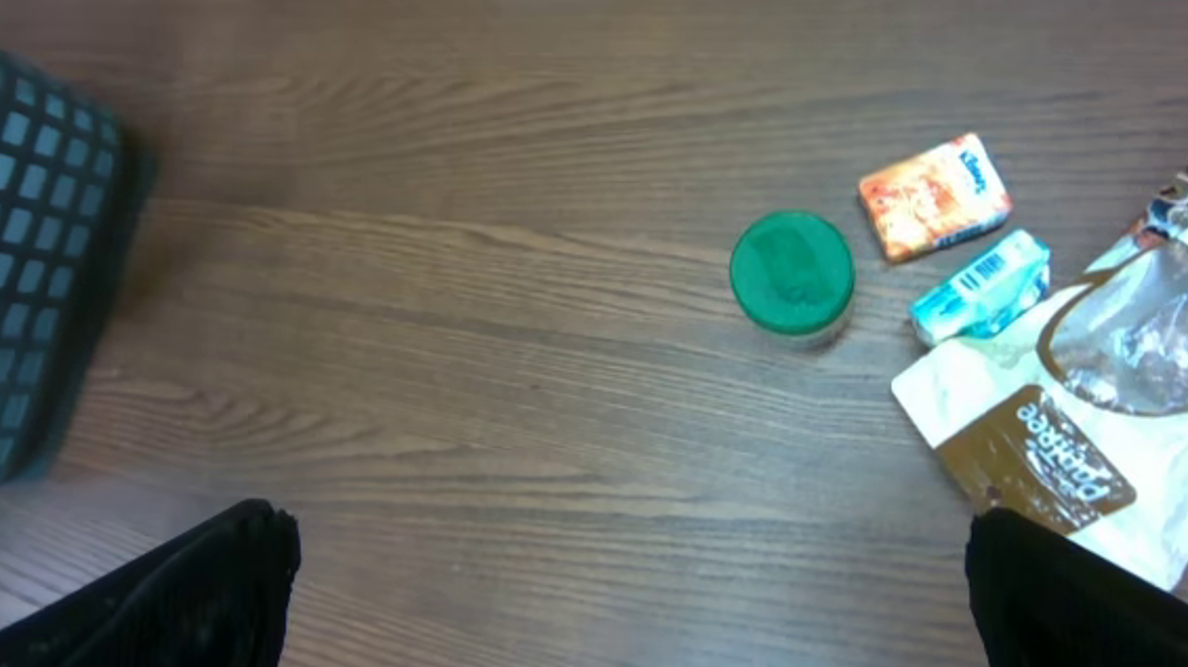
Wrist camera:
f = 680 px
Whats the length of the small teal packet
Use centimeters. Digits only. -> 7.9
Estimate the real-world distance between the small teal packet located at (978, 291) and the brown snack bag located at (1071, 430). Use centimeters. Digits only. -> 8.1
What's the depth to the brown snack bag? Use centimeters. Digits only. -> 33.4
